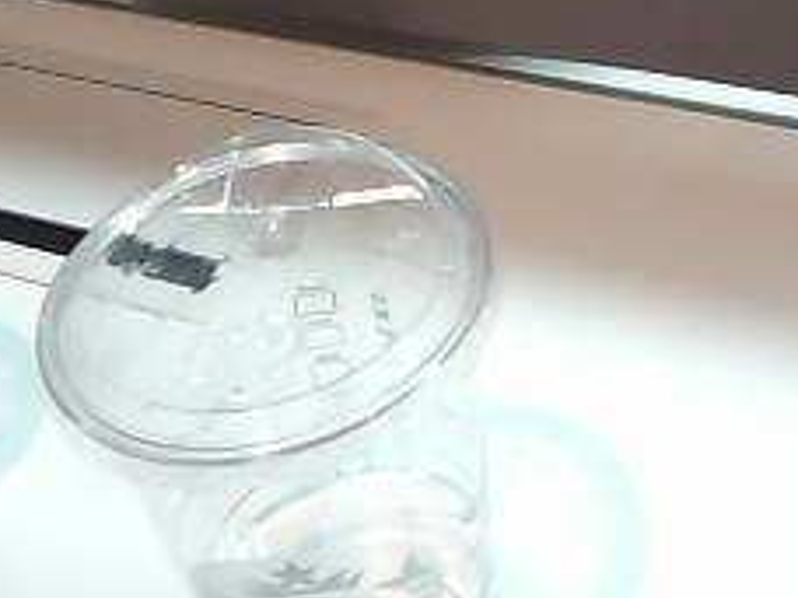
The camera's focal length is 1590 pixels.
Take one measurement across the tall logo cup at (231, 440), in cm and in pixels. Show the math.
True size ≈ 8.3 cm
Opposite edges: (95, 444), (480, 434)
Size in pixels = sqrt((480 - 95)^2 + (444 - 434)^2) = 385 px
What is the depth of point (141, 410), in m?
0.310
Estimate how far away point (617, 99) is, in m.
0.610
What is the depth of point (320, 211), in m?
0.345
